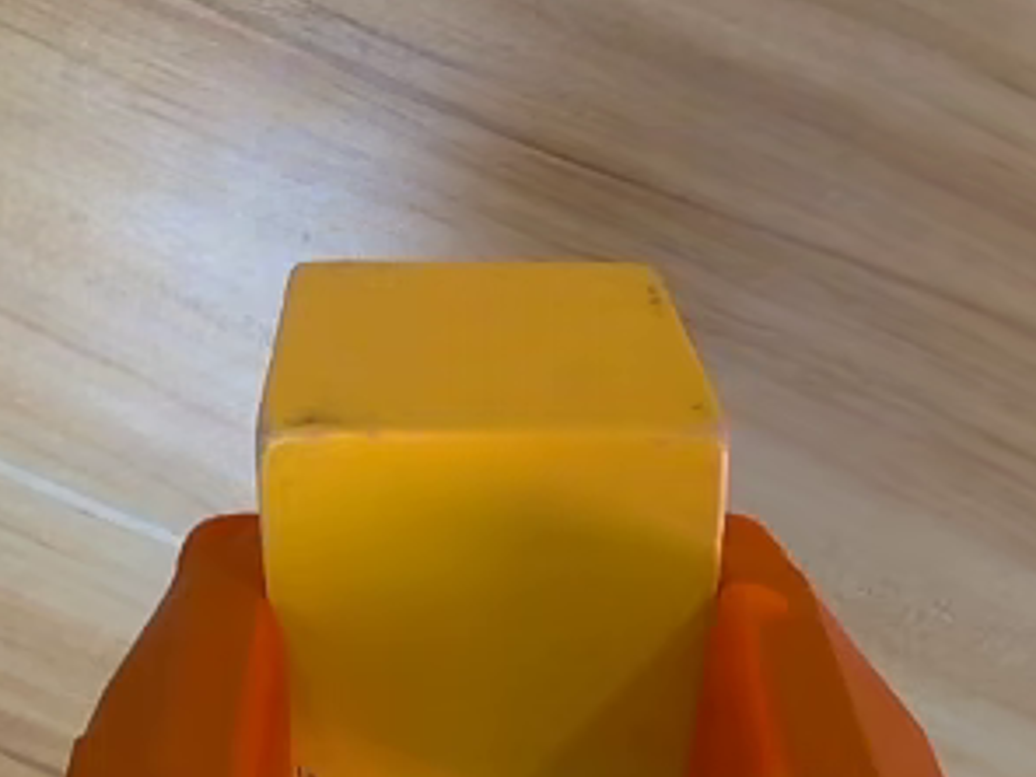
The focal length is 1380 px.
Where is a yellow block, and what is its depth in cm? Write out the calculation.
Location: (488, 439)
Endpoints: (264, 532), (719, 532)
Span in pixels = 719 - 264 = 455 px
True span ~ 4.0 cm
Distance from the camera = focal length * true span / span in pixels = 1380 * 4.0 / 455 = 12.1 cm
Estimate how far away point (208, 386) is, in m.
0.261
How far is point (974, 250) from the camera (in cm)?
24.2
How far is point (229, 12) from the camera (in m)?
0.238
